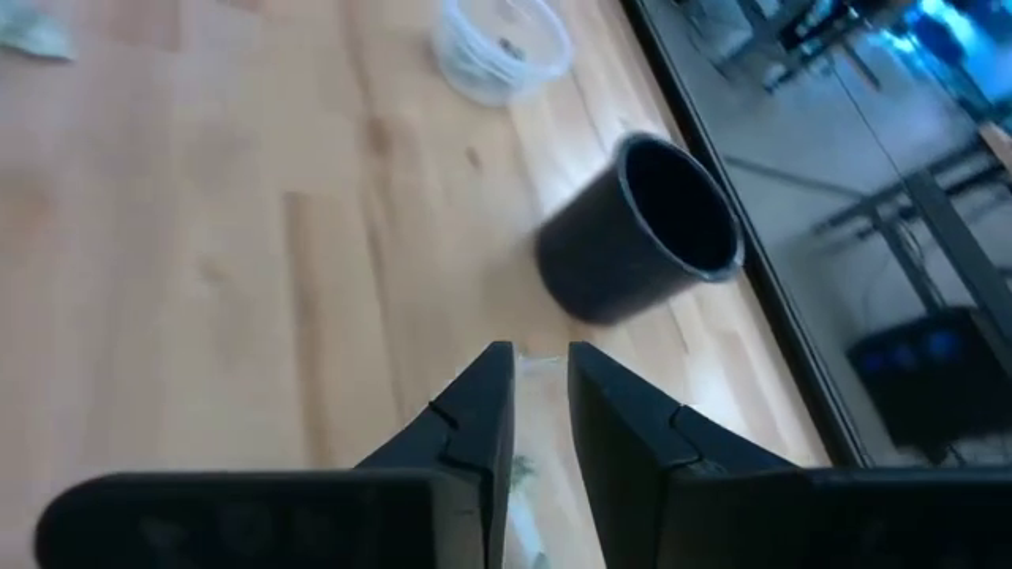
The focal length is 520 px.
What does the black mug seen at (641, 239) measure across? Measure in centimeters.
My estimate is 8.1cm.
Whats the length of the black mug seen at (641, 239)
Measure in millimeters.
Somewhere around 124mm.
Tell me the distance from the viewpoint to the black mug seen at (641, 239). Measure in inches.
That's 10.6in.
